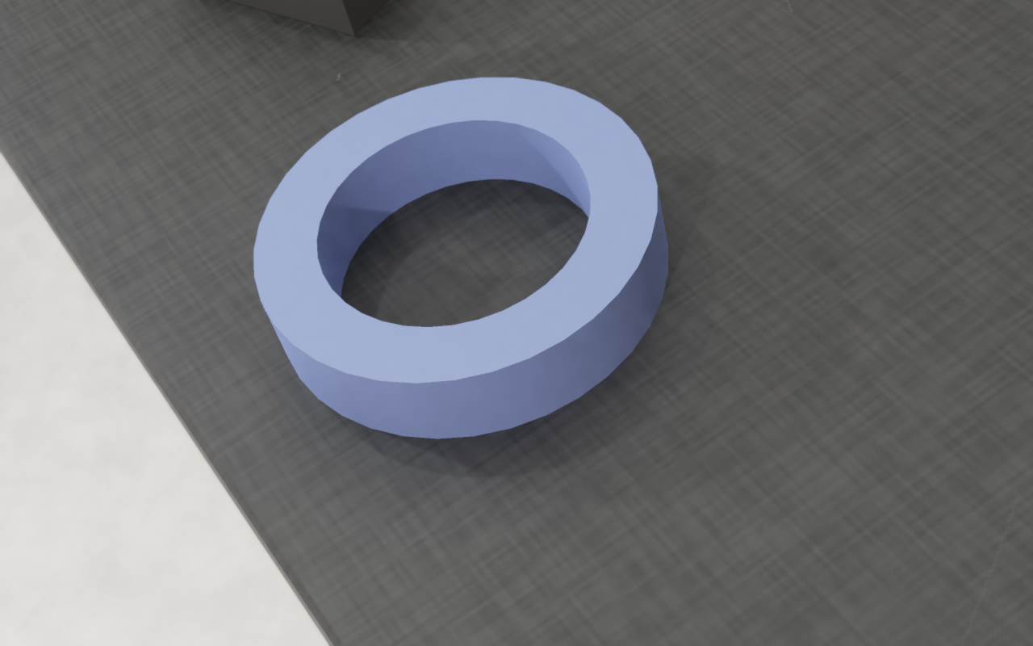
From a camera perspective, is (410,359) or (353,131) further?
(353,131)

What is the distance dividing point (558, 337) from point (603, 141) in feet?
0.226

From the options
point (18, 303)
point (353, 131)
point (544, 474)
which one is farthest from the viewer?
point (18, 303)

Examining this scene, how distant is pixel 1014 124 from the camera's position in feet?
1.478

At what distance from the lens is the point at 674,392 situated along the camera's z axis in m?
0.414

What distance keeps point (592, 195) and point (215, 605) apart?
1086mm

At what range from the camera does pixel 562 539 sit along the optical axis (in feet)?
1.288

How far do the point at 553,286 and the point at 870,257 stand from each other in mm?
87

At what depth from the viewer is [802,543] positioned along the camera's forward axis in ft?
1.243

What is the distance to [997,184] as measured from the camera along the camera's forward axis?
1.437 ft

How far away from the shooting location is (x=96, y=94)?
540 mm

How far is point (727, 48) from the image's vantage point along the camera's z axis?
1.620 ft

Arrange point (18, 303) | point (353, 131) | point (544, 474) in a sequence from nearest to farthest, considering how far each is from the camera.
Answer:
point (544, 474), point (353, 131), point (18, 303)

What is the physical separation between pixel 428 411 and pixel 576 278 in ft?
0.168

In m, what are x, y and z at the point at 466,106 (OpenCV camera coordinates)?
(-0.014, -0.062, 0.463)

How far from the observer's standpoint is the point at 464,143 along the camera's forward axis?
1.531ft

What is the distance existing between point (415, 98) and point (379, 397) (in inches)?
4.07

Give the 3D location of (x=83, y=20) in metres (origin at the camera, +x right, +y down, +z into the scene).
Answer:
(-0.153, -0.107, 0.568)

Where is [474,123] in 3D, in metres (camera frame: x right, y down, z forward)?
(-0.012, -0.057, 0.460)

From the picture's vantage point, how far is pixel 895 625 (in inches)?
14.21

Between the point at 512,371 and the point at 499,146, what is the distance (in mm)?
90

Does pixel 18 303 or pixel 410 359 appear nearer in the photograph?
pixel 410 359

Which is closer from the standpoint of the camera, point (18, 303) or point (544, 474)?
point (544, 474)
